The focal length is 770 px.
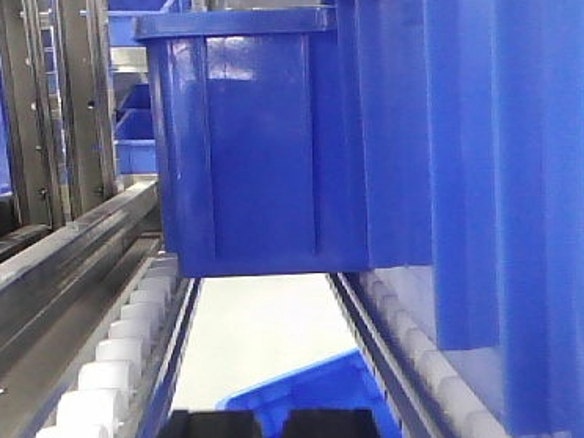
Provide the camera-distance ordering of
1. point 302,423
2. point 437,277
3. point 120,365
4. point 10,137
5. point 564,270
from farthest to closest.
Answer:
point 10,137 > point 120,365 > point 437,277 > point 564,270 > point 302,423

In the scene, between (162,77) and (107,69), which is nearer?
(162,77)

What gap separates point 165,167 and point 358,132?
0.449 feet

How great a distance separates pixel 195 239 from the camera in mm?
549

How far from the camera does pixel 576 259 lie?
194mm

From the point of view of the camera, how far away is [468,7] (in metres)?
0.248

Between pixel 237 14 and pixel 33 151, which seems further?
pixel 33 151

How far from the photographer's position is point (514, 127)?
8.63 inches

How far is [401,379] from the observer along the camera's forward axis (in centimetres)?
42.7

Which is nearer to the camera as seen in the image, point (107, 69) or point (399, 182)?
point (399, 182)

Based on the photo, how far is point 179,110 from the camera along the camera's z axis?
52.5 centimetres

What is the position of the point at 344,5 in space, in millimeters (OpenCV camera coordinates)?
(32, -129, 477)

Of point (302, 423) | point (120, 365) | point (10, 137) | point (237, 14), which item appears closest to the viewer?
point (302, 423)

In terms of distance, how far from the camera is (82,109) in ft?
2.861

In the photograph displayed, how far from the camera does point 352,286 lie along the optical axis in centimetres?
55.4

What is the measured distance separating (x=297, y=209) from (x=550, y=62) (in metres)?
0.357

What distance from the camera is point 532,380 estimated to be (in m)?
0.233

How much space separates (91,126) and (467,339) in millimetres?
678

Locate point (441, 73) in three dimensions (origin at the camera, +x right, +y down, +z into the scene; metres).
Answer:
(0.052, -0.051, 0.276)

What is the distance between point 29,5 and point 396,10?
0.564 meters

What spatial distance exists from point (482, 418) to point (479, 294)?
73 mm

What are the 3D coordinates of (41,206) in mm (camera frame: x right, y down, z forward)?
(-277, -14, 850)

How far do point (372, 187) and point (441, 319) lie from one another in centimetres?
16.6
